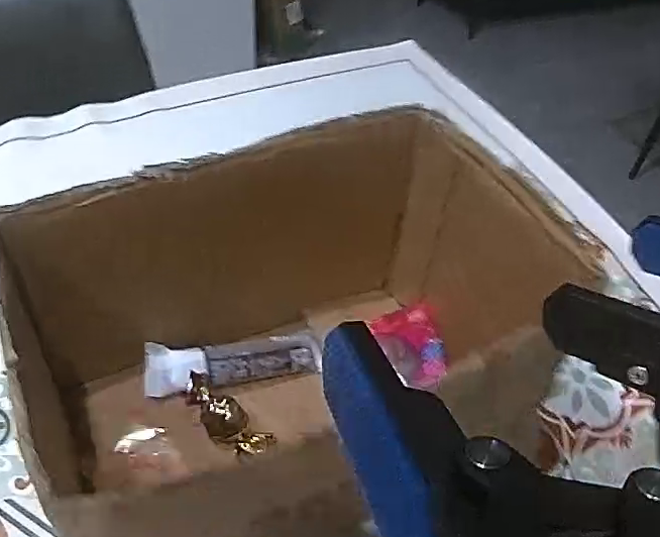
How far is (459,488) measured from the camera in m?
0.09

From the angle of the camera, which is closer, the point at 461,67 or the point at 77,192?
the point at 77,192

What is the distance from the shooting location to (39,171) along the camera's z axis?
497 millimetres

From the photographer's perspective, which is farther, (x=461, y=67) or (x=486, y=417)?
(x=461, y=67)

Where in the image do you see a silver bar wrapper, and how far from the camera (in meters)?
(242,362), 0.357 meters

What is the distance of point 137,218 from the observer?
0.921 feet

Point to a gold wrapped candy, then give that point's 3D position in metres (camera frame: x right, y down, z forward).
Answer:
[227,421], at (-0.054, 0.086, 0.338)

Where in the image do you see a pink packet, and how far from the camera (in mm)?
[409, 340], 369 mm

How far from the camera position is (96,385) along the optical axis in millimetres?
350

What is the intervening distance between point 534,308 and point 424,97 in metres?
0.37

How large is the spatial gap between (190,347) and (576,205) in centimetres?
35.1

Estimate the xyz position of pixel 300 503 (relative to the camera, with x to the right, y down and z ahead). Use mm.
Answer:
(-7, 92, 232)

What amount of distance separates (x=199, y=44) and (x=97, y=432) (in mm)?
1268

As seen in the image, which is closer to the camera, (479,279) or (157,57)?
(479,279)

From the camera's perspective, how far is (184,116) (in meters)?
0.57

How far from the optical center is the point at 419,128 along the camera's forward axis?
33.4cm

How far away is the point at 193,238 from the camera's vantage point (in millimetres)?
307

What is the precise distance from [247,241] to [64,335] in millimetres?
112

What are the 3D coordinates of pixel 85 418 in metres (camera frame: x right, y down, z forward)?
(-0.137, 0.091, 0.335)

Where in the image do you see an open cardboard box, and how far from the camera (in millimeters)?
(232, 234), 319 millimeters

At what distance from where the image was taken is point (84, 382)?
34.8cm
